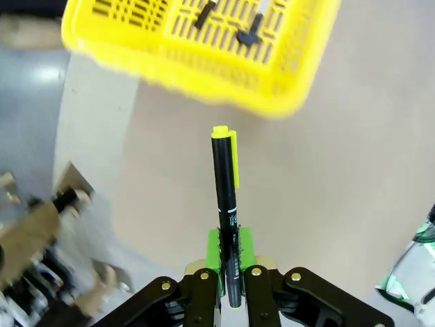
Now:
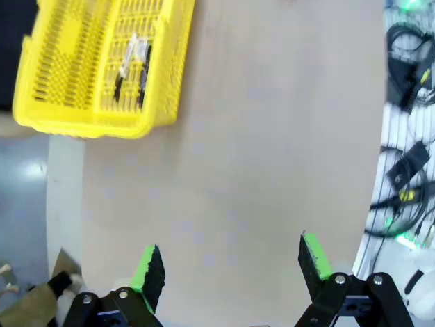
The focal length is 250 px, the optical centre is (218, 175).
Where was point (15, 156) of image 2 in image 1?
[32, 61]
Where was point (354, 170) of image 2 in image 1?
[427, 182]
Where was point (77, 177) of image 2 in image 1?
[99, 89]
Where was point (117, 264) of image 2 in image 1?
[158, 216]
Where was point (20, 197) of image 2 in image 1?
[32, 104]
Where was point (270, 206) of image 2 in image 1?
[346, 194]
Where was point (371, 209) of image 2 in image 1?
hidden
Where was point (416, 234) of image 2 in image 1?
out of view
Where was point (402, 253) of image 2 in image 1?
[426, 262]
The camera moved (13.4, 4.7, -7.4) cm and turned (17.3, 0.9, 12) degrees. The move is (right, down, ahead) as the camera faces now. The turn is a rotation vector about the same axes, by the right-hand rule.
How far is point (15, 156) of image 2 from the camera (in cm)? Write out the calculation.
Same point in image 1: (32, 61)
Lens distortion: too large to triangulate
Depth: about 162.3 cm
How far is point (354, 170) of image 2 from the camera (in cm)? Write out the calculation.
Same point in image 1: (427, 182)
Lens distortion: too large to triangulate
Depth: about 42.4 cm
